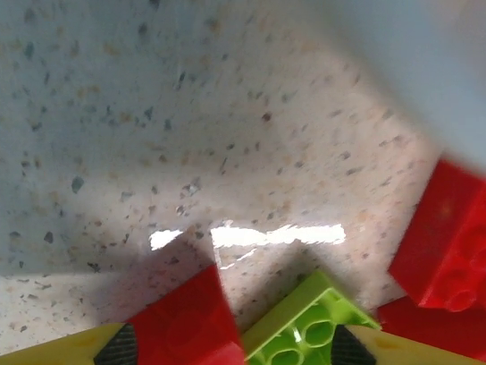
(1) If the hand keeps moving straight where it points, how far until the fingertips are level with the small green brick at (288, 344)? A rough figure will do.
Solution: 0.02 m ahead.
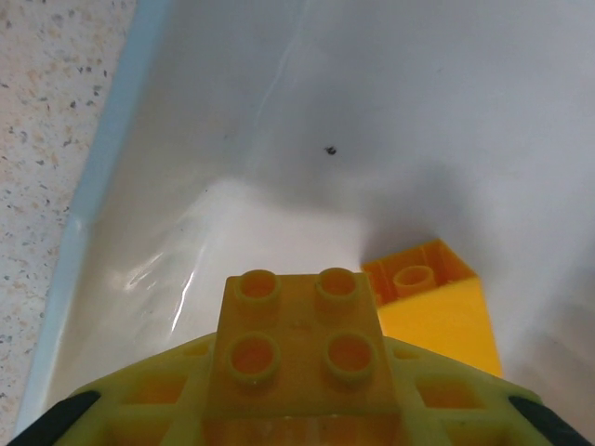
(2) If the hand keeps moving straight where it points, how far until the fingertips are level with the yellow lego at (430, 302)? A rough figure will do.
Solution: 0.02 m ahead.
